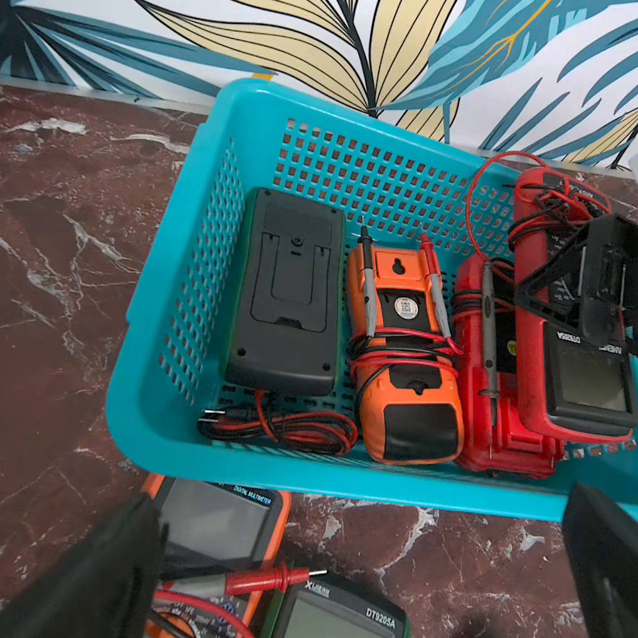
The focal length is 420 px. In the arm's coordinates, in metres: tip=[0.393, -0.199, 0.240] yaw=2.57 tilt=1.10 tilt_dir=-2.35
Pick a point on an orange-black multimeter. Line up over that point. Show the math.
Orange-black multimeter: pixel (221, 522)
Spot straight below the gripper: (240, 546)
Error right in the image ≈ -0.012 m
Error up in the image ≈ 0.010 m
Image right, in the arm's axes = (cos(yaw), sin(yaw)) = (cos(2.57), sin(2.57)) = (-0.841, 0.541)
Image up, in the arm's axes = (-sin(yaw), cos(yaw)) = (-0.541, -0.841)
Move = error right × image right + error up × image up = -0.012 × (-0.841, 0.541) + 0.010 × (-0.541, -0.841) = (0.005, -0.015) m
Target = tip + move = (0.393, -0.199) + (0.005, -0.015) = (0.398, -0.214) m
Distance to move = √(0.005² + (-0.015)²) = 0.016 m
Lined up before moving (within 0.02 m)? 0.016 < 0.02, so yes
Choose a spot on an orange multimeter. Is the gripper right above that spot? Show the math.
Orange multimeter: pixel (401, 346)
Spot straight below the gripper: (240, 546)
Error right in the image ≈ 0.099 m
Error up in the image ≈ 0.122 m
Image right, in the arm's axes = (cos(yaw), sin(yaw)) = (cos(2.57), sin(2.57)) = (-0.841, 0.541)
Image up, in the arm's axes = (-sin(yaw), cos(yaw)) = (-0.541, -0.841)
Move = error right × image right + error up × image up = 0.099 × (-0.841, 0.541) + 0.122 × (-0.541, -0.841) = (-0.149, -0.049) m
Target = tip + move = (0.393, -0.199) + (-0.149, -0.049) = (0.244, -0.248) m
Distance to move = √((-0.149)² + (-0.049)²) = 0.157 m
Lined up (within 0.02 m)? 0.157 ≥ 0.02, so no
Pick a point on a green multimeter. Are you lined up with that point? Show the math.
Green multimeter: pixel (325, 610)
Spot straight below the gripper: (240, 546)
Error right in the image ≈ 0.056 m
Error up in the image ≈ -0.029 m
Image right, in the arm's axes = (cos(yaw), sin(yaw)) = (cos(2.57), sin(2.57)) = (-0.841, 0.541)
Image up, in the arm's axes = (-sin(yaw), cos(yaw)) = (-0.541, -0.841)
Move = error right × image right + error up × image up = 0.056 × (-0.841, 0.541) + (-0.029) × (-0.541, -0.841) = (-0.031, 0.055) m
Target = tip + move = (0.393, -0.199) + (-0.031, 0.055) = (0.362, -0.144) m
Distance to move = √((-0.031)² + 0.055²) = 0.063 m
Lined up (within 0.02 m)? 0.063 ≥ 0.02, so no
